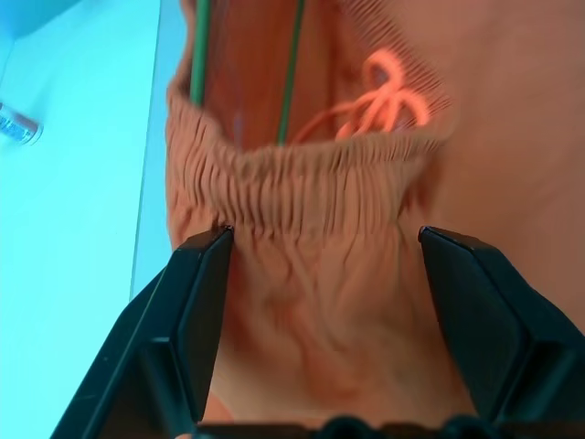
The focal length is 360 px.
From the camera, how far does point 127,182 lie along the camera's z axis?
1.223 feet

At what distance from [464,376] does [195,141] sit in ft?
0.28

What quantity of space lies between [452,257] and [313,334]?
0.139 feet

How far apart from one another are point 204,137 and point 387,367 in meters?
0.08

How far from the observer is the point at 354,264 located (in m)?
0.10

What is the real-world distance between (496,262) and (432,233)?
1.9 cm

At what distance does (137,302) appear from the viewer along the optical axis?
2.74 inches

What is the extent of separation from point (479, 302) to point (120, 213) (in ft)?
1.15

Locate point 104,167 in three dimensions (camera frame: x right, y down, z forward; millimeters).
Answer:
(-208, -59, 405)

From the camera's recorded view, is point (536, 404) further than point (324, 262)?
No

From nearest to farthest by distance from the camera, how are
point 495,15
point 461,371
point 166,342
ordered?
point 166,342, point 461,371, point 495,15

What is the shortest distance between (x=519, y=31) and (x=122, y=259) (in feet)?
1.11

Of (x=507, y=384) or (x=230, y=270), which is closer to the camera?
(x=507, y=384)

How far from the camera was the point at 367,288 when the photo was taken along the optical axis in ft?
0.32

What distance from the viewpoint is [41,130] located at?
0.52 m

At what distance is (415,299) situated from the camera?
10.0 cm

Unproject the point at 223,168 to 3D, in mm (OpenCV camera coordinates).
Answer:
(-16, -13, 90)

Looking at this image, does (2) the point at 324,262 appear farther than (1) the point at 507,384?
Yes

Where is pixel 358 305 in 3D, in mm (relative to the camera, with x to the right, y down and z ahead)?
(19, 23, 97)

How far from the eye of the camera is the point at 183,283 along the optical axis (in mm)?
71

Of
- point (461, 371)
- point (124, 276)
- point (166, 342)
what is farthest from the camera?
point (124, 276)

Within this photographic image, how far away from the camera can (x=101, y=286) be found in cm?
32.5

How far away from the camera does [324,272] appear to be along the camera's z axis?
97mm
